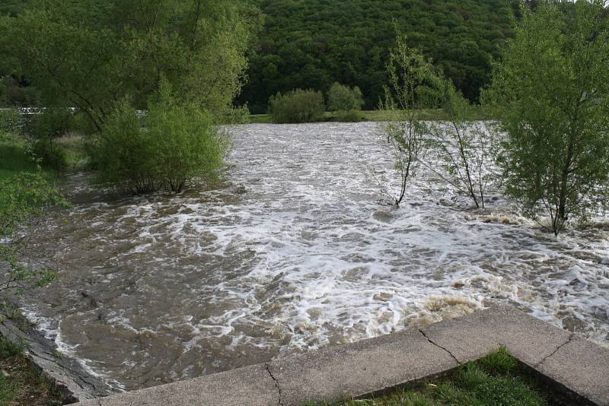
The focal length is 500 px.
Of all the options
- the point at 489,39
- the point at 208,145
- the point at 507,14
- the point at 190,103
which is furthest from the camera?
the point at 489,39

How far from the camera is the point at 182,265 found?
10.1 m

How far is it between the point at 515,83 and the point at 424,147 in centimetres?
293

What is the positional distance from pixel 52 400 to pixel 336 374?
2706 mm

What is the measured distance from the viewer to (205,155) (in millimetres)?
16312

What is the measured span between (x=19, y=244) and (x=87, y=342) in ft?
5.87

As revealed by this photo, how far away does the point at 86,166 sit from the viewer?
2338cm

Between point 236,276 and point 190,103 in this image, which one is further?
point 190,103

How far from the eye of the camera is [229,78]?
72.8 feet

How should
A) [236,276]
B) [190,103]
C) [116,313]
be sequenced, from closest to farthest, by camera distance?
[116,313], [236,276], [190,103]

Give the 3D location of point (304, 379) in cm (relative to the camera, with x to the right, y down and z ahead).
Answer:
(0, 156, 439)

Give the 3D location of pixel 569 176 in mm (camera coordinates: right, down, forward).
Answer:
(5342, -529, 10047)

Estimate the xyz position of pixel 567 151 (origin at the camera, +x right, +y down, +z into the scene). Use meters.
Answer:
(5.24, -1.02, 9.94)

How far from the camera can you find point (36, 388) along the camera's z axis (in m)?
4.93

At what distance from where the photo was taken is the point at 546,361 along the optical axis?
14.9 feet

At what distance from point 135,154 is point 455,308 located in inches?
480

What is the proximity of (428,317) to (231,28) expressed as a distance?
67.9 ft

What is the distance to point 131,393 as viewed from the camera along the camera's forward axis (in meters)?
4.34

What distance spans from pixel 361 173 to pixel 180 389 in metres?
16.6

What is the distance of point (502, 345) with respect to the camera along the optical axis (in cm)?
477

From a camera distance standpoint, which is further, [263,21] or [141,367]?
[263,21]

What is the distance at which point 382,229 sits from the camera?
1218 cm

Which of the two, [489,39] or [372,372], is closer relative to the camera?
[372,372]
